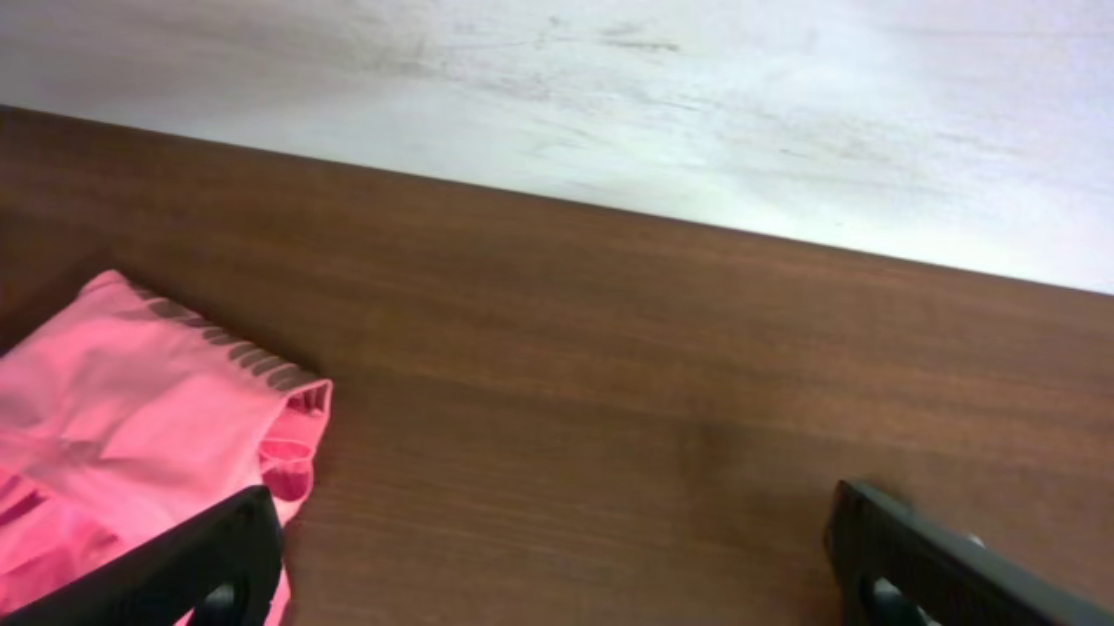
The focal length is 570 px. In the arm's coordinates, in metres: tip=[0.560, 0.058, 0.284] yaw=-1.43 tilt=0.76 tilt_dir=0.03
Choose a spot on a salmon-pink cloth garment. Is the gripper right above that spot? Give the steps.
Salmon-pink cloth garment: pixel (161, 416)
Spot straight below the gripper: (512, 495)
Error right in the image ≈ -0.195 m
Error up in the image ≈ 0.041 m
Image right, in the arm's axes = (cos(yaw), sin(yaw)) = (cos(-1.43), sin(-1.43)) = (0.140, -0.990)
Image up, in the arm's axes = (-sin(yaw), cos(yaw)) = (0.990, 0.140)
Move = error right * image right + error up * image up = -0.195 * (0.140, -0.990) + 0.041 * (0.990, 0.140) = (0.013, 0.199) m
Goal = tip + move = (0.560, 0.058) + (0.013, 0.199) = (0.573, 0.257) m
Distance to move = sqrt(0.013^2 + 0.199^2) = 0.199 m
Lined up (within 0.02 m)? 0.199 >= 0.02, so no
